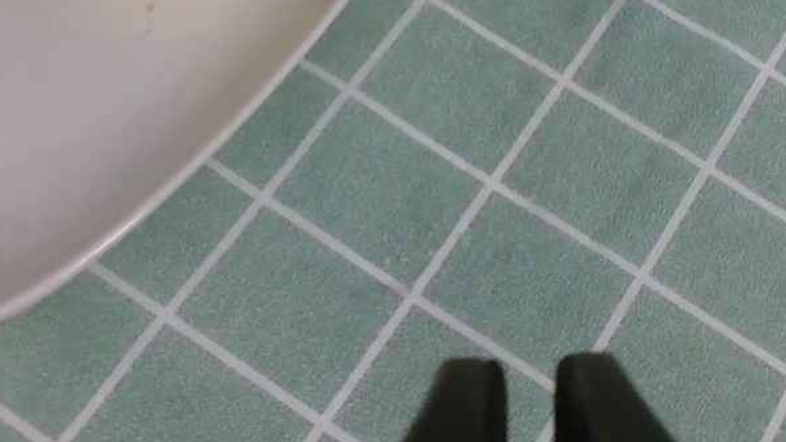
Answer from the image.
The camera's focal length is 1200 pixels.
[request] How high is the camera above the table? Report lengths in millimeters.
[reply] It's 302 millimeters up.
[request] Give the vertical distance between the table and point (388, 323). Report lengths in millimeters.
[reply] It's 0 millimeters up.
